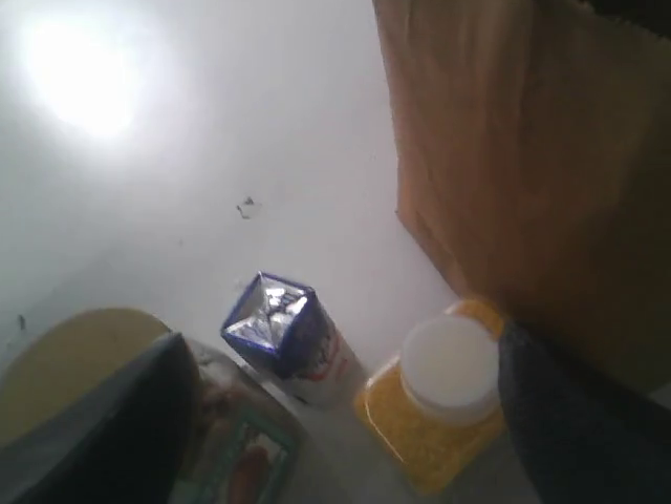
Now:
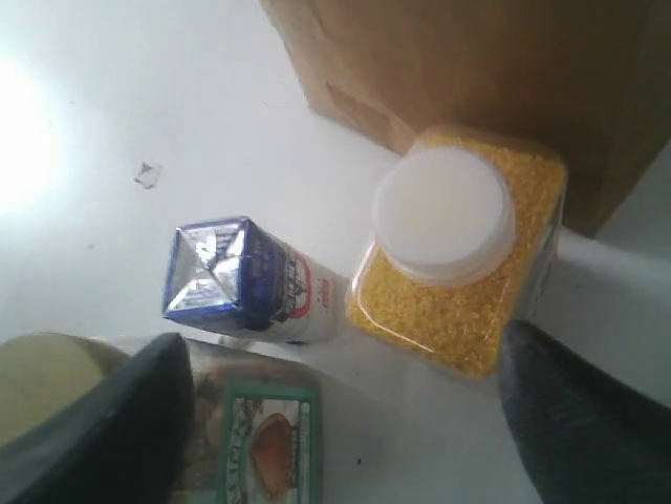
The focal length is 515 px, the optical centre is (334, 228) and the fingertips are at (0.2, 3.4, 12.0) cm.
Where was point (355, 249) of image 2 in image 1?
[380, 351]
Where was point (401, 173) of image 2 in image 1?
[436, 325]
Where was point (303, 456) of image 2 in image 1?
[264, 492]
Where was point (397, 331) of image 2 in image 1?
[384, 434]
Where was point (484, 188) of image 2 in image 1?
[487, 368]
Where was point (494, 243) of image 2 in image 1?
[479, 406]
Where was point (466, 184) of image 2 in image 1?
[476, 354]
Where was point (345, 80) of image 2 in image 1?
[431, 218]
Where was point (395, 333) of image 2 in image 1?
[382, 434]
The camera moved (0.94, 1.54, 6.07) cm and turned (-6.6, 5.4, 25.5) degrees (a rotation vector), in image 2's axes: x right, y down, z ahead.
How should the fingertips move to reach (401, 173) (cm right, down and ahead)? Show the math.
Same point in image 1: (436, 325)
Lens distortion: small
Without the rotation = (436, 325) rotated by (6.6, -5.4, -25.5) degrees = (405, 224)
Disparity in y = 224 - 173 = 51 px
Pixels from centre = 224 - 228 = -4 px
Depth = (focal length · move down - pixels from centre · move ahead) / disparity = (515 · 1.54 - (-4) · 6.07) / 51 = (793.1 - (-24.28)) / 51 = 817.38 / 51 = 16.0 cm
Right of the camera = (x - centre x) · depth / focal length = (401 - 334) · 16.0 / 515 = 2.1 cm
Down from the camera = (y - centre y) · depth / focal length = (173 - 228) · 16.0 / 515 = -1.7 cm
Offset = (right, down, depth) - fingertips = (2.1, -1.7, 16.0) - (0.2, 3.4, 12.0) = (1.9, -5.1, 4.0) cm
Would closing now pinch that exact spot? no
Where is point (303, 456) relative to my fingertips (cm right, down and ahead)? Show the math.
Same point in image 1: (264, 492)
Lens distortion: small
Without the rotation = (264, 492) rotated by (6.6, -5.4, -25.5) degrees = (324, 438)
Disparity in x = 324 - 303 = 21 px
Pixels from centre = 324 - 334 = -10 px
Depth = (focal length · move right - pixels from centre · move ahead) / disparity = (515 · 0.94 - (-10) · 6.07) / 21 = (484.1 - (-60.7)) / 21 = 544.8 / 21 = 25.9 cm
Right of the camera = (x - centre x) · depth / focal length = (303 - 334) · 25.9 / 515 = -1.6 cm
Down from the camera = (y - centre y) · depth / focal length = (456 - 228) · 25.9 / 515 = 11.5 cm
Offset = (right, down, depth) - fingertips = (-1.6, 11.5, 25.9) - (0.2, 3.4, 12.0) = (-1.8, 8.1, 13.9) cm
Would closing now pinch that exact spot? no
